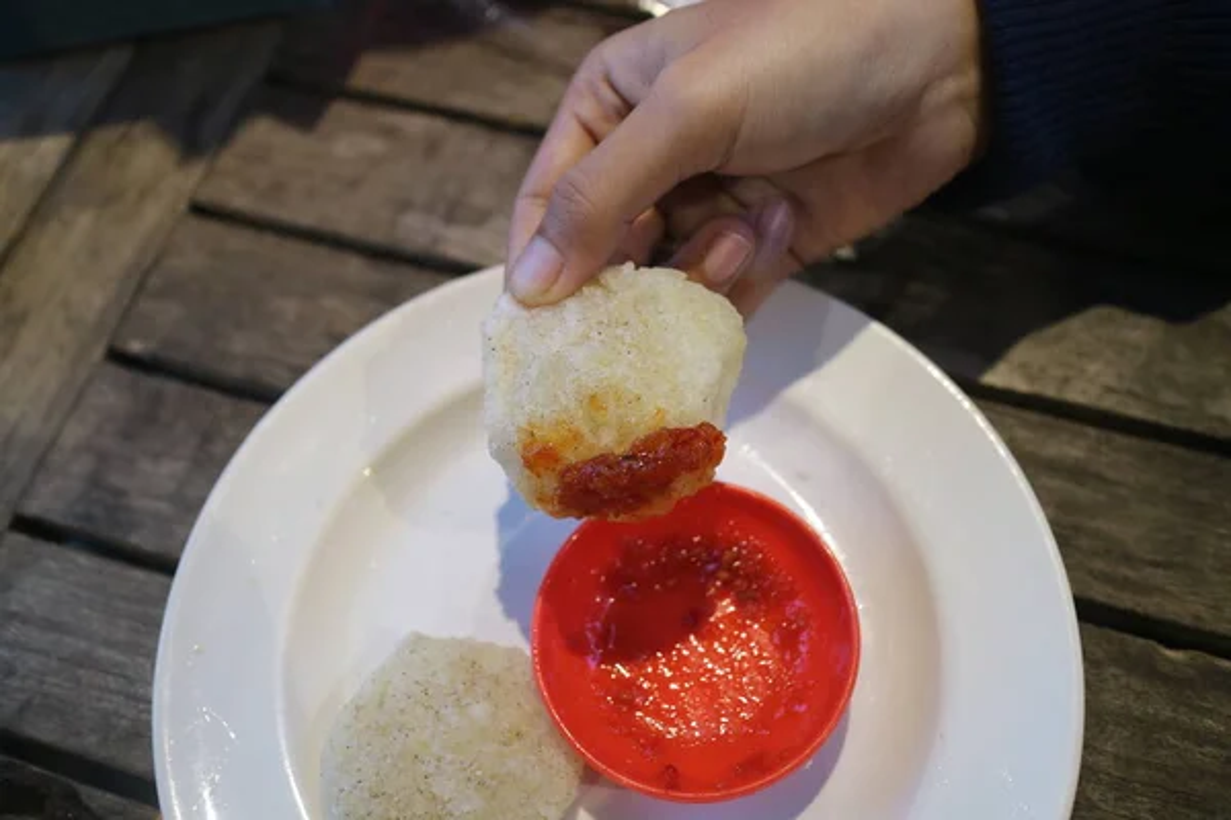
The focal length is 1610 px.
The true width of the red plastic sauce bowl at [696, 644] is 8 cm.
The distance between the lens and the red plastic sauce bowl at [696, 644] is 40 cm.
